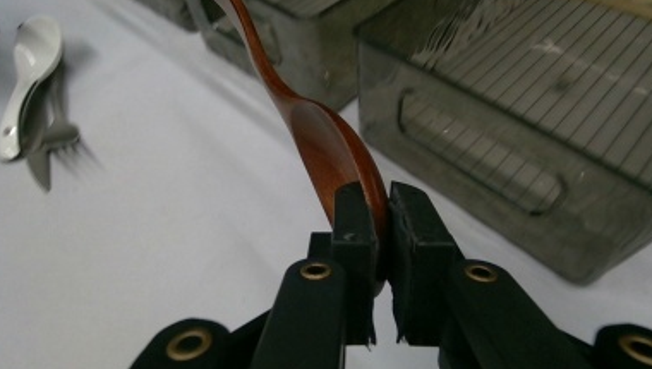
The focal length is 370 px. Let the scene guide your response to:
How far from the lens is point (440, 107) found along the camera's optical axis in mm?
167

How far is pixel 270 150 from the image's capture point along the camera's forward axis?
0.245 m

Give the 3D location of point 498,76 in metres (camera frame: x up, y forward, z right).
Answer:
(0.077, 0.261, 0.123)

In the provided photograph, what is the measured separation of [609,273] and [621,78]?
15.1cm

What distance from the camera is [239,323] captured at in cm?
18.2

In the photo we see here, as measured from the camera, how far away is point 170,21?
0.357 m

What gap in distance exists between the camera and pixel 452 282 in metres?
0.067

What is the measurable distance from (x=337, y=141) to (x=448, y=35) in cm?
17.4

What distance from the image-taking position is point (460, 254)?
75 mm

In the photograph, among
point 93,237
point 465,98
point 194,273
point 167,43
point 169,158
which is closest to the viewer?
point 465,98

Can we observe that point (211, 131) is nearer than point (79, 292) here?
No

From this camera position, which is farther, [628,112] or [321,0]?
[321,0]

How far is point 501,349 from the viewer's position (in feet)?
0.165

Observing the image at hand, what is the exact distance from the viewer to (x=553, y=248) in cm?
16.9

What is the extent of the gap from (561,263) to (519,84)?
13.8 centimetres

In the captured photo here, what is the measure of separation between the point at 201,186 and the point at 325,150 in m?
0.123

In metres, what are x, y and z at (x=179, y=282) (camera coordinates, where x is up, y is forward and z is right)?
(-0.052, 0.200, -0.077)
